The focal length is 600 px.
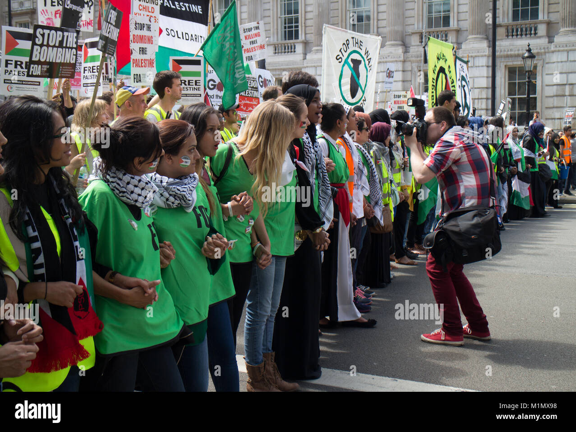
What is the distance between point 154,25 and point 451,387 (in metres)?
5.06

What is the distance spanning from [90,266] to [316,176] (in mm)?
2738

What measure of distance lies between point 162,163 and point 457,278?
321 cm

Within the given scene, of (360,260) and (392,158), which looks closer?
(360,260)

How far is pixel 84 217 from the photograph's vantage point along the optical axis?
2472 mm

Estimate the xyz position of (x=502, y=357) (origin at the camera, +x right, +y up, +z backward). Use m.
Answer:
(1.78, -1.17, -4.96)

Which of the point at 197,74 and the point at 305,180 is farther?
the point at 197,74

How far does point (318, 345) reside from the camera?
4.50m

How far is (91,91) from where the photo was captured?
24.9 feet

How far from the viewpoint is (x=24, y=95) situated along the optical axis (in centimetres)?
247

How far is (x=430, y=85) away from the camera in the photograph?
10759 mm

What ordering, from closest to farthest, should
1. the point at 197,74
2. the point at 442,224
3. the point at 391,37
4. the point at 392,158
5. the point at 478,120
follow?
the point at 442,224 < the point at 197,74 < the point at 392,158 < the point at 478,120 < the point at 391,37

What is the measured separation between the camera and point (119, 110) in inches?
265

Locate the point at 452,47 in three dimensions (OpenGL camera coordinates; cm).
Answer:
(329, 337, -1198)

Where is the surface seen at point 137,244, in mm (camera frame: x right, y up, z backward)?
(-652, -124, -2580)

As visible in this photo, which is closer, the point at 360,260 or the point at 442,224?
the point at 442,224

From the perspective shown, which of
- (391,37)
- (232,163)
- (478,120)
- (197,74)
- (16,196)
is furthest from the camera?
(391,37)

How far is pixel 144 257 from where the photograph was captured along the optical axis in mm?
2601

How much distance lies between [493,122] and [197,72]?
8.23 metres

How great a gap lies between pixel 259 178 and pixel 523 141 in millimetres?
12493

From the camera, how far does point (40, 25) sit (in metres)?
4.86

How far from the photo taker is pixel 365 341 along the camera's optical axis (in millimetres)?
5373

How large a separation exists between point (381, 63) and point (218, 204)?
84.8 ft
